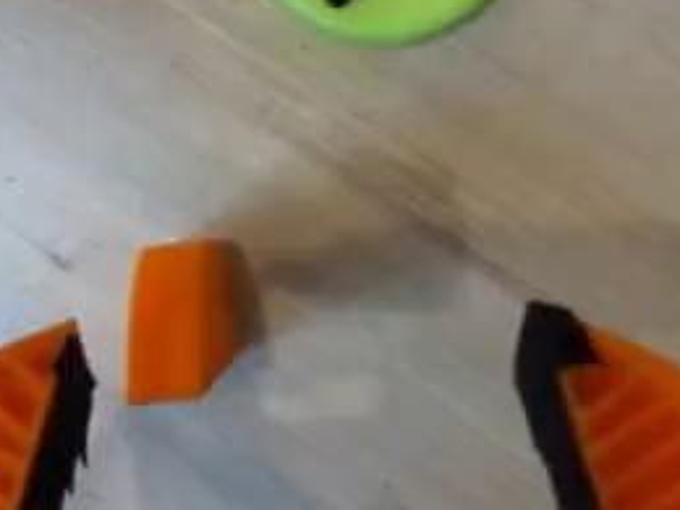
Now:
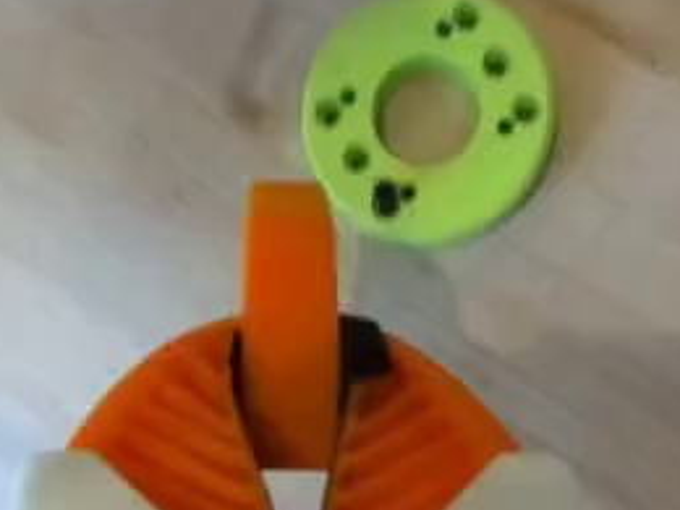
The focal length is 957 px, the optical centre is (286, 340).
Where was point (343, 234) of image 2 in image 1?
[284, 28]
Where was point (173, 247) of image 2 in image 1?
[81, 31]
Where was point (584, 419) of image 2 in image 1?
[542, 245]
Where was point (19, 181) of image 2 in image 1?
out of view
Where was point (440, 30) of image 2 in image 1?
out of view
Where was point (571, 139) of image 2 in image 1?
out of view
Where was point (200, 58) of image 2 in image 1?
out of view
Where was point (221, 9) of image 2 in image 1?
out of view
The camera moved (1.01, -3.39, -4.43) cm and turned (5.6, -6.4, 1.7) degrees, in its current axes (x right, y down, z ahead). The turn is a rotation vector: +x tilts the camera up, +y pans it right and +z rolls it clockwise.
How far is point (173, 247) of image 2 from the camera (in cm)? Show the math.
Same point in image 1: (81, 31)
Lens distortion: small
Without the rotation = (81, 31) rotated by (-5.6, 6.4, -1.7) degrees = (187, 140)
Disparity in y = 140 - 247 = -107 px
Pixels from centre = 140 - 340 = -200 px
Depth = (focal length × move down - pixels from centre × move ahead) / disparity = (957 × (-3.39) - (-200) × (-4.43)) / (-107) = (-3244.23 - 886) / (-107) = -4130.23 / (-107) = 38.6 cm
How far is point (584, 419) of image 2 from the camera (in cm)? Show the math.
Same point in image 1: (542, 245)
Lens distortion: small
Without the rotation = (542, 245) rotated by (-5.6, 6.4, -1.7) degrees = (657, 328)
Disparity in y = 328 - 419 = -91 px
Pixels from centre = 328 - 340 = -12 px
Depth = (focal length × move down - pixels from centre × move ahead) / disparity = (957 × (-3.39) - (-12) × (-4.43)) / (-91) = (-3244.23 - 53.16) / (-91) = -3297.39 / (-91) = 36.2 cm
